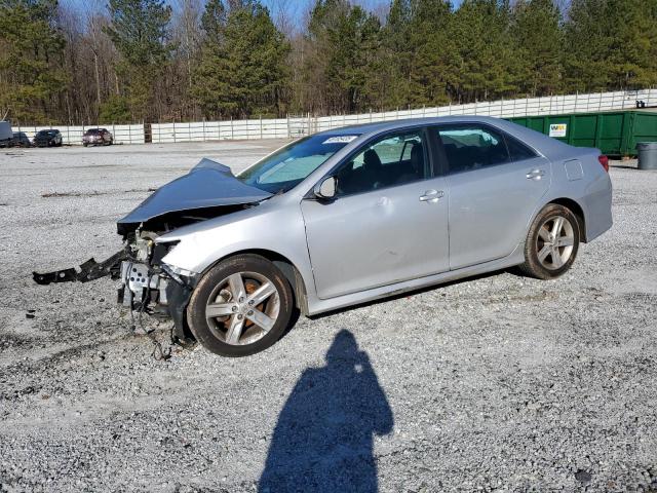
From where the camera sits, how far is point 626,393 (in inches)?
127

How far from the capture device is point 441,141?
4.68 meters

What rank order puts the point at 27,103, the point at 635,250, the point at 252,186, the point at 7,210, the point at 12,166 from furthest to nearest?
the point at 27,103 > the point at 12,166 > the point at 7,210 > the point at 635,250 > the point at 252,186

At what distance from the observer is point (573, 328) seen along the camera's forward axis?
4207 mm

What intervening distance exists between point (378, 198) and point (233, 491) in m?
2.40

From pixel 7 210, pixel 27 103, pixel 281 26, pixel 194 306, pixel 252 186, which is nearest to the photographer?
pixel 194 306

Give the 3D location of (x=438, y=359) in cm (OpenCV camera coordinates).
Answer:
(75, 78, 376)

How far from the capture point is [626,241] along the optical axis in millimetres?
6820

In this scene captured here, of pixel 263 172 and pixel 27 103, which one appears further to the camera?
pixel 27 103

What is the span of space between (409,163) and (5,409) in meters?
3.31

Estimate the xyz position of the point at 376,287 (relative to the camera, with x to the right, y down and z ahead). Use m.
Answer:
(0.37, 0.32, 4.28)

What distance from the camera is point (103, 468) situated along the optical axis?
2.72m

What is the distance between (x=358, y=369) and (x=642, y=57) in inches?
3172

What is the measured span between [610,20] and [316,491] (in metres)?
82.7

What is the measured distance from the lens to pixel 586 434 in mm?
2854

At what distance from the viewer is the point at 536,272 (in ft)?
16.8

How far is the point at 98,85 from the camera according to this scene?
73625 millimetres

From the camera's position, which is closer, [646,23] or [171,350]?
[171,350]

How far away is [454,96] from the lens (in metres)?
73.4

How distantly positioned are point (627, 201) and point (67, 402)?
32.4 ft

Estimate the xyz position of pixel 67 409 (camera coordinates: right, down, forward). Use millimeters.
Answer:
(-1558, 970, 3277)

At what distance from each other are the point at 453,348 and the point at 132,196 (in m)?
9.83
